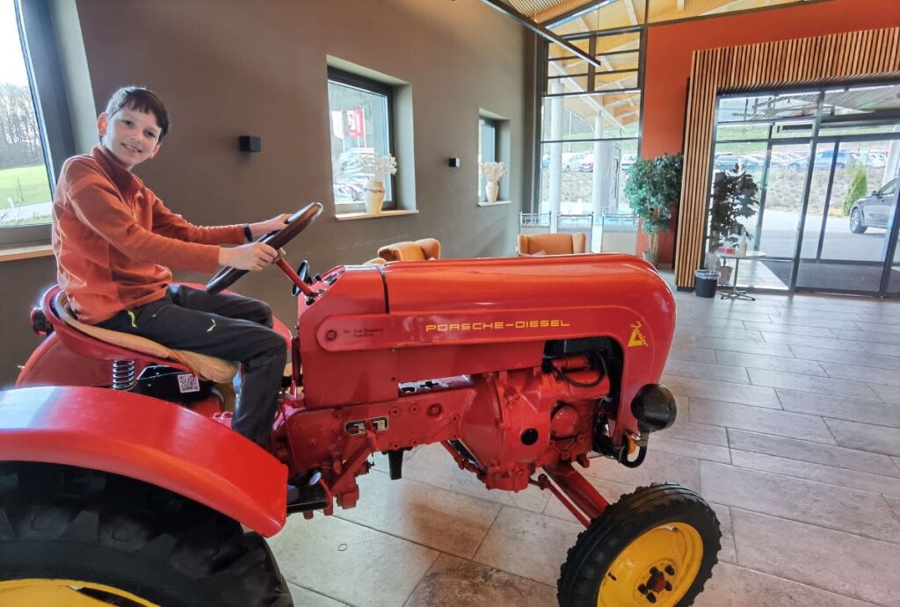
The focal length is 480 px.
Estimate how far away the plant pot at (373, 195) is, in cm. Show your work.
Edges: (374, 179), (374, 214)
Actual span ≈ 33.1 cm
Span in the image = 214 − 179 = 35 px
Depth = focal length × actual span / span in the image = 480 × 33.1 / 35 = 453.9 cm
